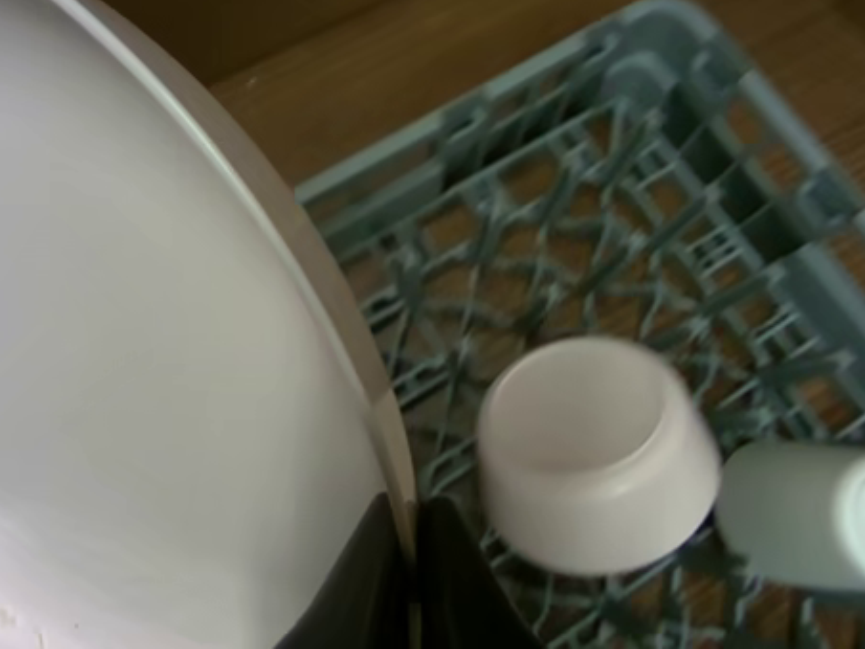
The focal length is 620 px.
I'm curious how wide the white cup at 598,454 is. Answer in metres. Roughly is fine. 0.11
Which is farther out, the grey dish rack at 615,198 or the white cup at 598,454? grey dish rack
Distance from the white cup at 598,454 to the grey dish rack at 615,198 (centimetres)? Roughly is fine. 20
